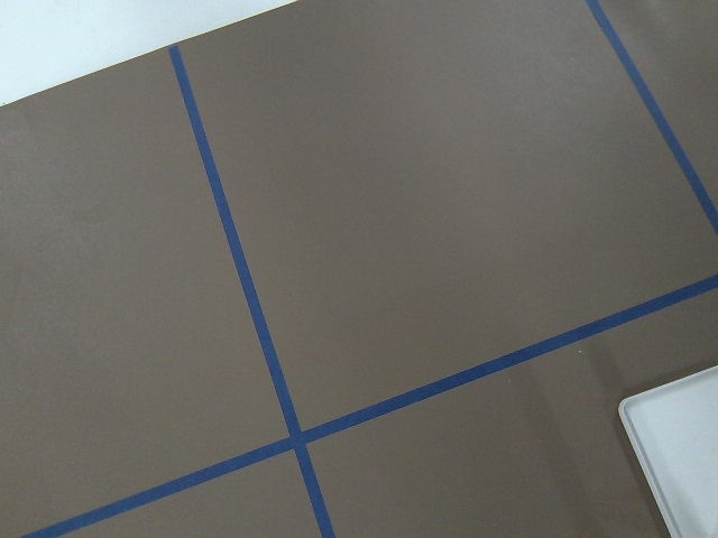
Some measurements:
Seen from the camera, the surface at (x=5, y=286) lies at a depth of forty-seven centimetres.
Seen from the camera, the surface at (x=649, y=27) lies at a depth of fifty centimetres.
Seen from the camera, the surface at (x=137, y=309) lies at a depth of forty-six centimetres.
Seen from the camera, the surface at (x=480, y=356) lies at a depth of forty-four centimetres.
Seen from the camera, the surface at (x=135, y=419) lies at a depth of forty-four centimetres.
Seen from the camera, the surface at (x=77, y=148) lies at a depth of fifty centimetres.
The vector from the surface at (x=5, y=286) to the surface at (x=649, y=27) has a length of sixty-five centimetres.
